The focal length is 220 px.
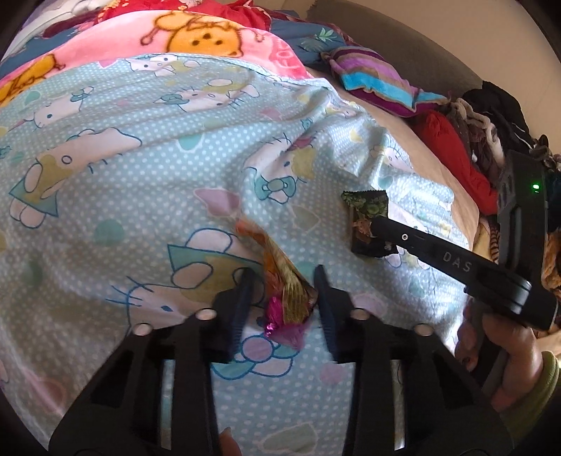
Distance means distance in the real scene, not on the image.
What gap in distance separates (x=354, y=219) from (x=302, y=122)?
0.115m

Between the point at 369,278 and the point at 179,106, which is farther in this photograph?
the point at 179,106

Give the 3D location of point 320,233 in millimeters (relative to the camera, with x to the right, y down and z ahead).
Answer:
(32, 8, 170)

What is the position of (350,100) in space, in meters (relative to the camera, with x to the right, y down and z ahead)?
(0.200, -0.350, 0.518)

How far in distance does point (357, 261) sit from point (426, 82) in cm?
152.9

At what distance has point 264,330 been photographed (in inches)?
4.19

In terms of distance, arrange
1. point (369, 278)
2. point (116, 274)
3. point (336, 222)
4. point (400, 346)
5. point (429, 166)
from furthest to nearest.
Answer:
1. point (429, 166)
2. point (336, 222)
3. point (369, 278)
4. point (116, 274)
5. point (400, 346)

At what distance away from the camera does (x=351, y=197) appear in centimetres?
20.7

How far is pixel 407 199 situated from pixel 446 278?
4.93 inches

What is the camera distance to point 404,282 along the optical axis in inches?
6.96

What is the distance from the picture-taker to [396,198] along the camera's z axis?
268 millimetres

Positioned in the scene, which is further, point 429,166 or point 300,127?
point 429,166

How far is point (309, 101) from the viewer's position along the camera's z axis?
303 mm

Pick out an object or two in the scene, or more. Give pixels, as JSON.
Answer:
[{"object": "green light", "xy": [535, 186]}, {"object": "olive-green sleeve", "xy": [540, 393]}]

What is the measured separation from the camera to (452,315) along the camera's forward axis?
0.175 meters

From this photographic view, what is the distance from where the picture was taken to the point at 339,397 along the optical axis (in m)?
0.099

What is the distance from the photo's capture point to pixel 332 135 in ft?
0.817

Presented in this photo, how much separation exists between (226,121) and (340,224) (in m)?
0.155
